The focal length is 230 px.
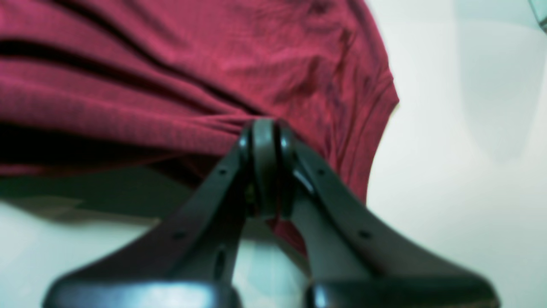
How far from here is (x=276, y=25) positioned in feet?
0.734

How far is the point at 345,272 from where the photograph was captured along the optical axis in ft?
0.194

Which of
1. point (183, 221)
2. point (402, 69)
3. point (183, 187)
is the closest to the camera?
point (183, 221)

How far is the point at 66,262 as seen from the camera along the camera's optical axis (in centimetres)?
15.4

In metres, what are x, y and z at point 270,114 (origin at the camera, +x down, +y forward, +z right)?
(-0.033, 0.193, -0.003)

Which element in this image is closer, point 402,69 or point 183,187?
point 183,187

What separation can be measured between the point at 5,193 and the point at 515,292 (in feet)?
1.283

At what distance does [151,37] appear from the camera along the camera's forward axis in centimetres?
20.3

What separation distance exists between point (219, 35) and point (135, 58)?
7.5cm

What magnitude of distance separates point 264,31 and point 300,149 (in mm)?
171

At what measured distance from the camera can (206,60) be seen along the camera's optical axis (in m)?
0.198

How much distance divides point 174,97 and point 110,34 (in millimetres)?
83

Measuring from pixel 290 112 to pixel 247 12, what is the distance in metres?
0.111

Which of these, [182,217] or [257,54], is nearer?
[182,217]

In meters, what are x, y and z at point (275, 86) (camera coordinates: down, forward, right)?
(-0.059, 0.204, 0.001)

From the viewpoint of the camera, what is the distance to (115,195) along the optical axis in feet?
0.558

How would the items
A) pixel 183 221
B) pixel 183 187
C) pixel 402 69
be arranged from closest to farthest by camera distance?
pixel 183 221
pixel 183 187
pixel 402 69

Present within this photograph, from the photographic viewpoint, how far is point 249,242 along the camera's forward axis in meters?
0.169

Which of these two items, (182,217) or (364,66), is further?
(364,66)

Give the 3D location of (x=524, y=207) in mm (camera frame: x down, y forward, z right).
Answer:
(47, 206, 224)

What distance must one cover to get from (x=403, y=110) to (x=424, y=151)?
4.1 centimetres

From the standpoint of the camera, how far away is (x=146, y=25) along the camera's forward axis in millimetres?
207

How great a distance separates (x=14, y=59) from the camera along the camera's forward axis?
6.98 inches
